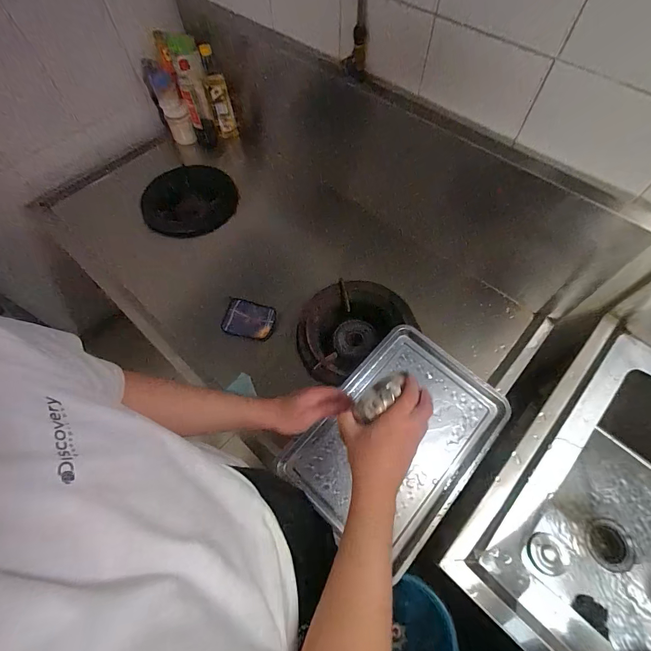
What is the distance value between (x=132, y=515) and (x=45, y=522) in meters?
0.055

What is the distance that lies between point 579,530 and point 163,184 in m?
1.538

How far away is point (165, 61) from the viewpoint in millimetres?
1108

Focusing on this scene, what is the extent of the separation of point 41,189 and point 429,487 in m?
1.328

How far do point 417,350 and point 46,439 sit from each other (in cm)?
75.5

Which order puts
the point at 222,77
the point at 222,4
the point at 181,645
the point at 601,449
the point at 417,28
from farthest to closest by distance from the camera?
the point at 222,77, the point at 222,4, the point at 601,449, the point at 417,28, the point at 181,645

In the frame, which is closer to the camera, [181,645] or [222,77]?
[181,645]

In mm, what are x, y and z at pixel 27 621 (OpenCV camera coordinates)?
(-145, 144, 169)

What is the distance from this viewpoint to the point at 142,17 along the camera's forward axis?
1043 millimetres

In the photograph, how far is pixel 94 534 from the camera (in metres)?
0.215

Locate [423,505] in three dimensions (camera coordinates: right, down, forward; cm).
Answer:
(20.0, 37.0, 71.1)

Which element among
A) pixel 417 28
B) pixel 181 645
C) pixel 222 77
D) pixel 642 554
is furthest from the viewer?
pixel 222 77

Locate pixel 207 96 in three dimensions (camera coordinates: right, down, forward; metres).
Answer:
(-0.411, -0.795, 1.202)

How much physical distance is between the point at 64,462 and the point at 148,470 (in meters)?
0.065

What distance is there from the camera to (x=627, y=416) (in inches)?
35.09

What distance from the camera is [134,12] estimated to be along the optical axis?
1.015m

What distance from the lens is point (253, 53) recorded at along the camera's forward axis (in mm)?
1066

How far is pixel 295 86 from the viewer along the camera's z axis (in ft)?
3.769

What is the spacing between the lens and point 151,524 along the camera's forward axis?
0.252m

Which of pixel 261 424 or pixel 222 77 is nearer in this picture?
pixel 261 424

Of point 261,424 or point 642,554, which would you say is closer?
point 261,424

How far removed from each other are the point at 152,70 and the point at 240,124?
1.003 ft

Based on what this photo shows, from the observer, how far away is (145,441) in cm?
29.4
